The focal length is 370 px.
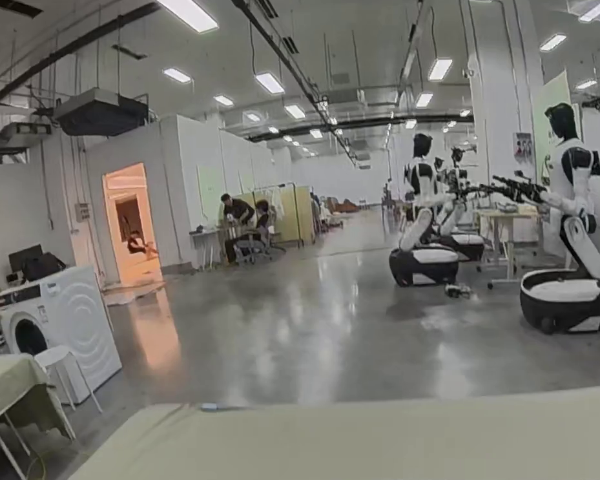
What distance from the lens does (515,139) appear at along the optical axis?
199.50 inches

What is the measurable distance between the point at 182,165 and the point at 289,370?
5674 mm

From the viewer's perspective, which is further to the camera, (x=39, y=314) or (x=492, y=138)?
(x=492, y=138)

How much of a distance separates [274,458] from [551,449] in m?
0.574

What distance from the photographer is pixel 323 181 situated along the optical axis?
8024 mm

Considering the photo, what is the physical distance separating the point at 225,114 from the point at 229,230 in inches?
114.40

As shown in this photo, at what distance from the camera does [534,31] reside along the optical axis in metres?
4.733

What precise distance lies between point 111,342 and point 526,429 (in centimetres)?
271.4

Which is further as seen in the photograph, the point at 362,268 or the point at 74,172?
the point at 74,172

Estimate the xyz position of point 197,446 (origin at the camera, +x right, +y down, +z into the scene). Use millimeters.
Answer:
(-257, 462, 748)

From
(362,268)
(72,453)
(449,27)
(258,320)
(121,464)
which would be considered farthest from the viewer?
(449,27)

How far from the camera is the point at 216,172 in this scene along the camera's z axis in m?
7.984

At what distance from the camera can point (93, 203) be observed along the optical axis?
23.794 feet

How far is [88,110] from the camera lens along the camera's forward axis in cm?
557.0

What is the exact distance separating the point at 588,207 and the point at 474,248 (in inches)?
103.75

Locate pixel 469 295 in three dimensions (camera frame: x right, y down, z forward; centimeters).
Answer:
(155.3, 46.7, 311.3)

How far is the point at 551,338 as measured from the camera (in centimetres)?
195.3

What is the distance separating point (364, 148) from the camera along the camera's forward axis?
7845 millimetres

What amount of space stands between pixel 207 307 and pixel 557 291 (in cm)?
354.8

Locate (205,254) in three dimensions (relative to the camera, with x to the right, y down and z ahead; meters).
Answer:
(-1.880, 0.226, 7.225)

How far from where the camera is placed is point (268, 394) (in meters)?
1.926

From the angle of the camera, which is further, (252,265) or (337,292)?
(252,265)

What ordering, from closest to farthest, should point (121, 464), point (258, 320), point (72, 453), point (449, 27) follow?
point (121, 464)
point (72, 453)
point (258, 320)
point (449, 27)
